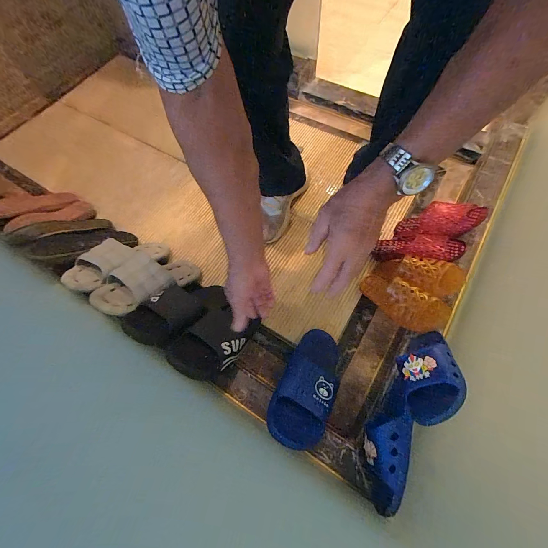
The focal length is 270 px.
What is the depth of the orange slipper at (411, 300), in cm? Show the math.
Opposite edges: (360, 283), (445, 325)
True size parallel to the image plane ≈ 20.6 cm
Size in pixels = √((445 − 360)² + (325 − 283)²) = 95 px
Depth = focal length × true size / size in pixels = 270 × 20.6 / 95 = 58.5 cm
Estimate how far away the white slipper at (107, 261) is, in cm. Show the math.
Opposite edges: (64, 285), (166, 245)
True size parallel to the image plane ≈ 26.9 cm
Size in pixels = √((166 − 64)² + (285 − 245)²) = 110 px
Depth = focal length × true size / size in pixels = 270 × 26.9 / 110 = 66.0 cm
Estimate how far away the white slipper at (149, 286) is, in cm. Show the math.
Opposite edges: (92, 306), (189, 262)
True size parallel to the image plane ≈ 24.9 cm
Size in pixels = √((189 − 92)² + (306 − 262)²) = 107 px
Depth = focal length × true size / size in pixels = 270 × 24.9 / 107 = 62.8 cm
